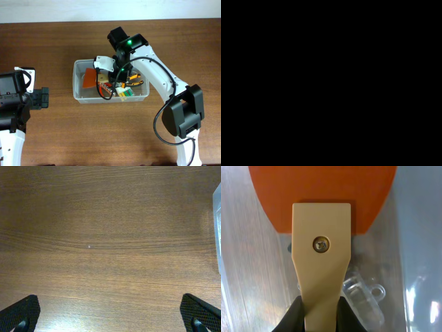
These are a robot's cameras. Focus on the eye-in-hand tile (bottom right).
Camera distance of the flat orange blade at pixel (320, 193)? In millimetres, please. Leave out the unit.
77
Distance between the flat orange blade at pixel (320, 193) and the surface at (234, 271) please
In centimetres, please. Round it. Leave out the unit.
20
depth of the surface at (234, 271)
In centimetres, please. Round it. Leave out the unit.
21
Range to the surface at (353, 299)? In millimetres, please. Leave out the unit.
213
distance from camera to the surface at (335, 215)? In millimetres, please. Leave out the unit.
77
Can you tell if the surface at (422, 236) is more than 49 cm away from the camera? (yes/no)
No.
